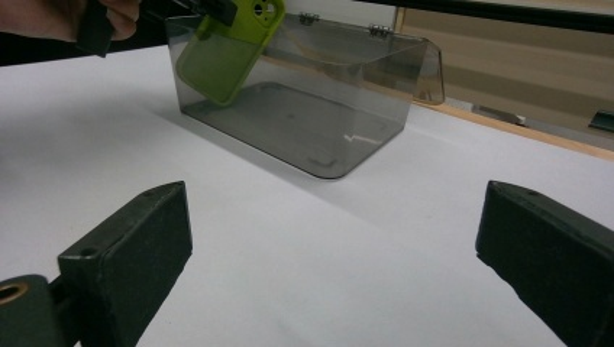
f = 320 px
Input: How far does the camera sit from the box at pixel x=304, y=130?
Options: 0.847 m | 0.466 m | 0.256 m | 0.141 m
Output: 0.256 m
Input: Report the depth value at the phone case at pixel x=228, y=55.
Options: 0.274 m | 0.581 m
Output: 0.274 m
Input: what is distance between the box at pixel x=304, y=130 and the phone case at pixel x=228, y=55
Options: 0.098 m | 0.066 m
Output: 0.098 m
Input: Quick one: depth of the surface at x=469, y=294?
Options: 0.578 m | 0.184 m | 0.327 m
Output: 0.184 m
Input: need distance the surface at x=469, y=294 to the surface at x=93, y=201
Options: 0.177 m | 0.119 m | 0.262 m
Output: 0.262 m
